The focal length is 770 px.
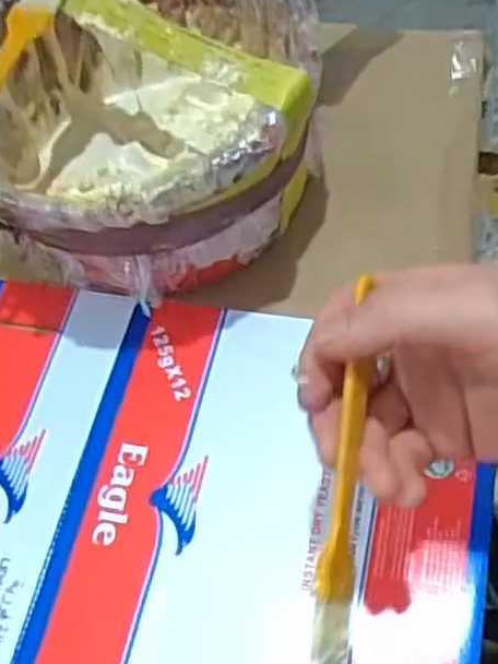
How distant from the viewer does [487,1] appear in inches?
70.21

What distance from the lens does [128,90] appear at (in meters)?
0.504

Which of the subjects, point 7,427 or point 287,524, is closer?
point 287,524

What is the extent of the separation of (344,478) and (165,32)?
0.251 m

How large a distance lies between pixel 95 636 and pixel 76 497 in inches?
2.75

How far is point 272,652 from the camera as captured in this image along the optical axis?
328 mm

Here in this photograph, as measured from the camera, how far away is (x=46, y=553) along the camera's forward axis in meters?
0.367

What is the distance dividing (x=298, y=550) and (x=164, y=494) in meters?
0.073

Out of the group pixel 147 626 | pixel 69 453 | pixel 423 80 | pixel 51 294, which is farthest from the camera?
pixel 423 80

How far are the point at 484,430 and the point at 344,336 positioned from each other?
66 millimetres

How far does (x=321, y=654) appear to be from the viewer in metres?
0.237

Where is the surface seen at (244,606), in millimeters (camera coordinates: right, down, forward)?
(-2, 125, 340)

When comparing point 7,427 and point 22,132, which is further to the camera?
point 22,132

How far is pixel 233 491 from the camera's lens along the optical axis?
37.2 cm

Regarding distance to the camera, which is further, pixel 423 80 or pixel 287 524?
pixel 423 80

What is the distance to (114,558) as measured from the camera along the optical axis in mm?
361

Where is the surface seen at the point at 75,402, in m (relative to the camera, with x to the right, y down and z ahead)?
(-0.091, 0.038, 0.411)

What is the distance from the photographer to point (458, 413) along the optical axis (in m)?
0.276

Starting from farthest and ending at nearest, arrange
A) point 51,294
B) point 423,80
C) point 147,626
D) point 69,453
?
point 423,80 → point 51,294 → point 69,453 → point 147,626

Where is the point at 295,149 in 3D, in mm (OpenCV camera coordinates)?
(24, -91, 399)

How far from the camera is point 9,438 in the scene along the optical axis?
40.4cm

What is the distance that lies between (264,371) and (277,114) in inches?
5.06

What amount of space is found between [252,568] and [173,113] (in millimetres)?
287
